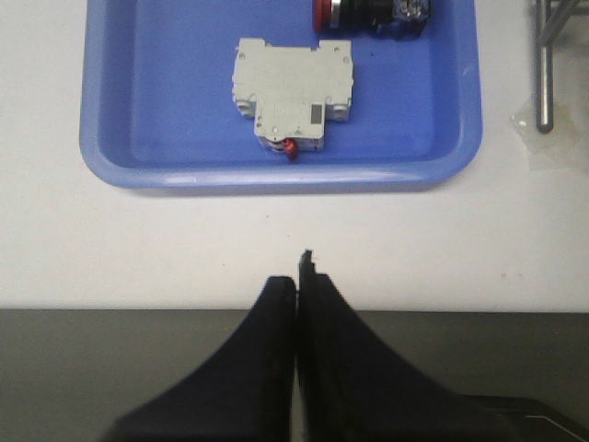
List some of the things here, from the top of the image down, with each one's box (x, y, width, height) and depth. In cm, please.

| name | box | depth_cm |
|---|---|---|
| blue plastic tray | [81, 0, 400, 192] | 33.0 |
| metal rod | [539, 0, 42, 45] | 28.5 |
| metal rod | [535, 0, 19, 134] | 30.1 |
| white circuit breaker | [233, 39, 120, 115] | 28.9 |

